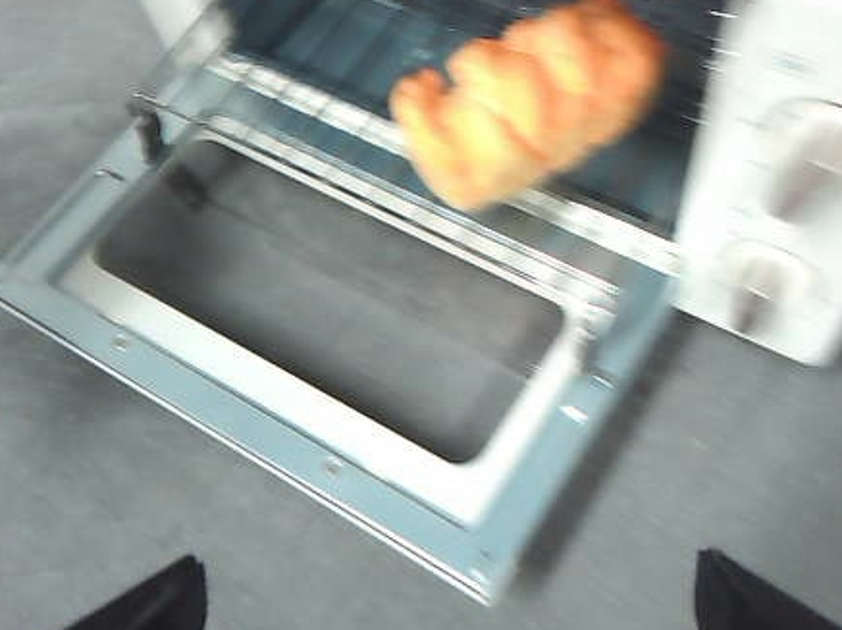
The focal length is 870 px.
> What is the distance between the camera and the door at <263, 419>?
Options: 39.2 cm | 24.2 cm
39.2 cm
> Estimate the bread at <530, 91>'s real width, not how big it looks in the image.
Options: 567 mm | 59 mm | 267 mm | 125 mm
59 mm
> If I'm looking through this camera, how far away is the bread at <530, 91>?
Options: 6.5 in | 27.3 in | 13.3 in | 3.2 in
13.3 in
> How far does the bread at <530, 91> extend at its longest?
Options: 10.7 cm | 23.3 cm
10.7 cm
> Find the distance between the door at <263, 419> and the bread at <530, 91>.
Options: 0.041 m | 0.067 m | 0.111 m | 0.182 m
0.182 m
